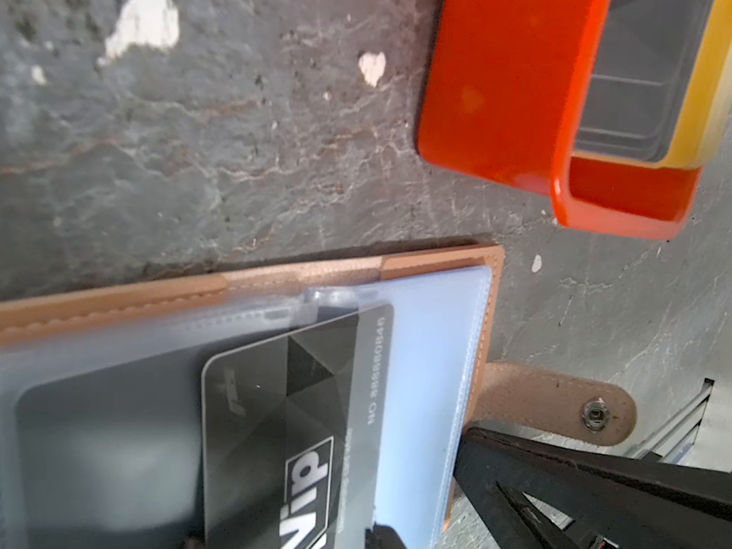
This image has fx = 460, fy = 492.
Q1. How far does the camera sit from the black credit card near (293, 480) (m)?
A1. 0.100

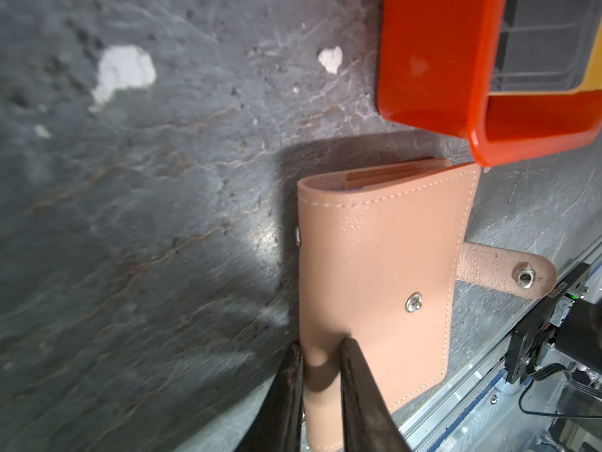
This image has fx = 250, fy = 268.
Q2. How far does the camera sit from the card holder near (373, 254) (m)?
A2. 0.081

